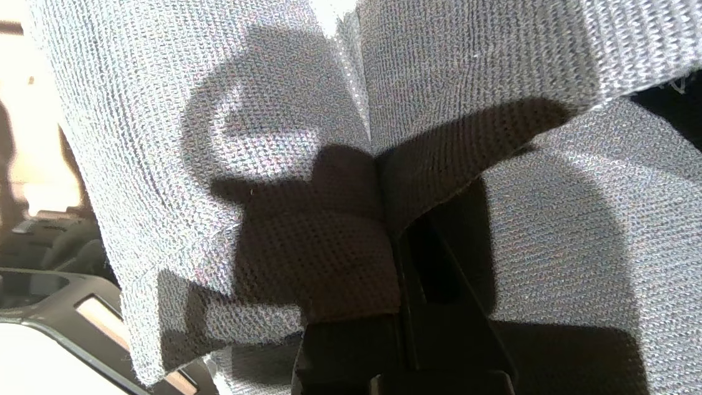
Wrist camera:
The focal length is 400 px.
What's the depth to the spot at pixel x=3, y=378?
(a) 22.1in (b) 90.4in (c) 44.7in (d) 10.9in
(d)
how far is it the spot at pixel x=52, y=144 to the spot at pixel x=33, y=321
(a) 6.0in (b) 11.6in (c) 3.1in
(b)
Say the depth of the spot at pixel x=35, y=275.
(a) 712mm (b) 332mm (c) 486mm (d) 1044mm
(b)
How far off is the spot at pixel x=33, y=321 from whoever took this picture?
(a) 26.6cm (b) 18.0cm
(a)
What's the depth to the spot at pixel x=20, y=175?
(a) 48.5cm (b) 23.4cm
(a)
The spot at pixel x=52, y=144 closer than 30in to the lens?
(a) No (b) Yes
(b)
